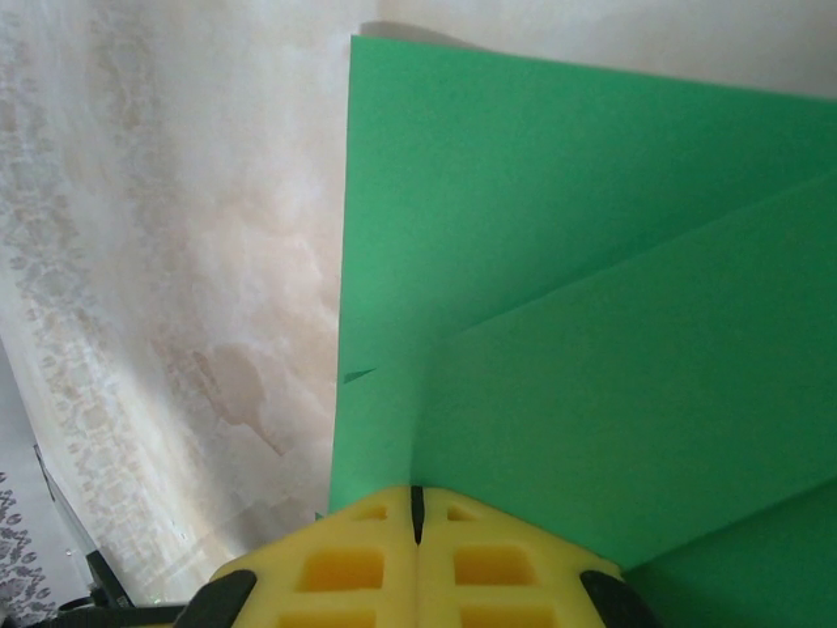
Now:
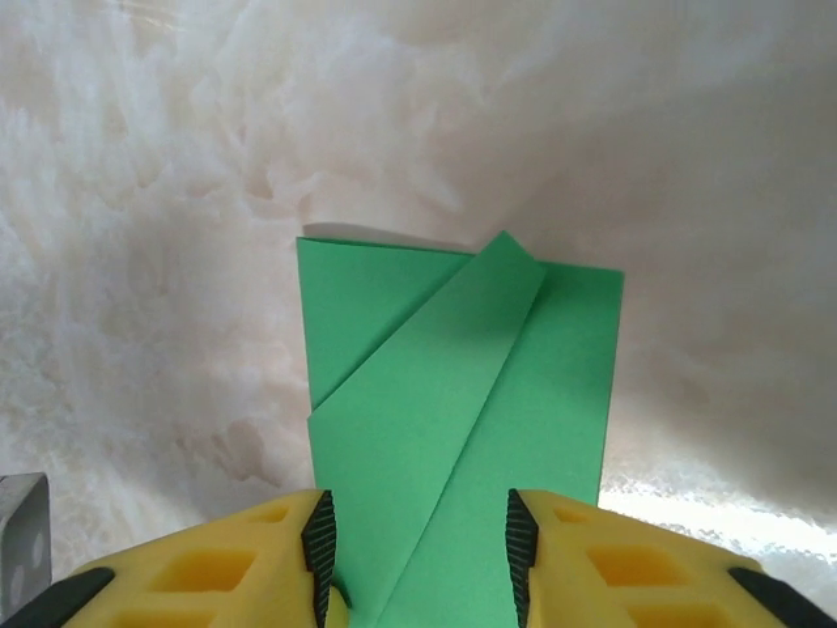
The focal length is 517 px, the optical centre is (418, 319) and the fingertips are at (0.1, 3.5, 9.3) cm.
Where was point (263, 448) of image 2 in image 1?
[263, 396]
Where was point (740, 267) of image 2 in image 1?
out of view
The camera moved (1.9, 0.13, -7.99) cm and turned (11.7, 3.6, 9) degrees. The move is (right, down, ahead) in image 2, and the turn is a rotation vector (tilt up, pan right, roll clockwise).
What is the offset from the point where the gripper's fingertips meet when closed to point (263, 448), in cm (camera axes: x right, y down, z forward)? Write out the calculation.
Match in image 1: (263, 396)
Lens distortion: small
With the camera's turn undone = (263, 396) rotated by (-11.7, -3.6, -9) degrees = (240, 540)
Shift in y = 540 - 448 = 92 px
Pixels from centre = 540 - 319 = 221 px
Depth = (focal length * move down - pixels from centre * move ahead) / shift = (517 * 0.13 - 221 * (-7.99)) / 92 = (67.21 - (-1765.79)) / 92 = 1833 / 92 = 19.9 cm
Right of the camera = (x - centre x) * depth / focal length = (263 - 418) * 19.9 / 517 = -6.0 cm
Down from the camera = (y - centre y) * depth / focal length = (448 - 319) * 19.9 / 517 = 5.0 cm
Offset = (right, down, depth) - fingertips = (-6.0, 5.0, 19.9) - (0.1, 3.5, 9.3) = (-6.1, 1.5, 10.6) cm
Between the fingers? no
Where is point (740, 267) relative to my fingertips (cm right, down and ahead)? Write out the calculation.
Match in image 1: out of view, so can't triangulate
Depth by eye ~ 9.0 cm
Right of the camera = (x - centre x) * depth / focal length = (740 - 418) * 9.0 / 517 = 5.6 cm
Down from the camera = (y - centre y) * depth / focal length = (267 - 319) * 9.0 / 517 = -0.9 cm
Offset = (right, down, depth) - fingertips = (5.6, -0.9, 9.0) - (0.1, 3.5, 9.3) = (5.5, -4.4, -0.3) cm
Between the fingers? no
